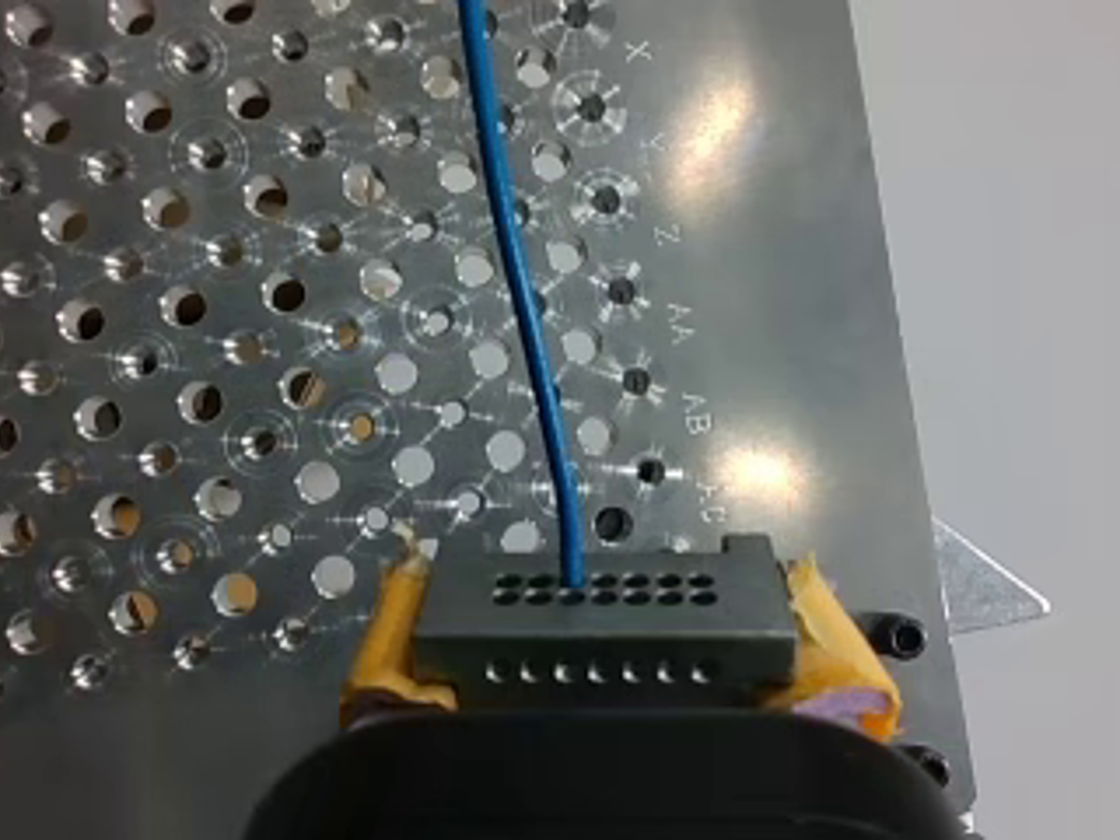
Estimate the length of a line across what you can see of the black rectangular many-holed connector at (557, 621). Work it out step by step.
Physical span ≈ 4.0 cm
Edges: (421, 621), (792, 621)
Apparent span = 792 − 421 = 371 px
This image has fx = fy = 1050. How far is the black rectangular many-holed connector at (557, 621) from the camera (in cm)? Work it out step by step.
Depth = focal length × physical span ÷ apparent span = 1050 × 4.0 ÷ 371 = 11.3 cm
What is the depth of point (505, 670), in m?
0.114
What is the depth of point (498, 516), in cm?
22.4
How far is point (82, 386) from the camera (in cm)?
21.3
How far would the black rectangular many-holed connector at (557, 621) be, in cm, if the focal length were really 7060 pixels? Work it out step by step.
Depth = focal length × physical span ÷ apparent span = 7060 × 4.0 ÷ 371 = 76.1 cm
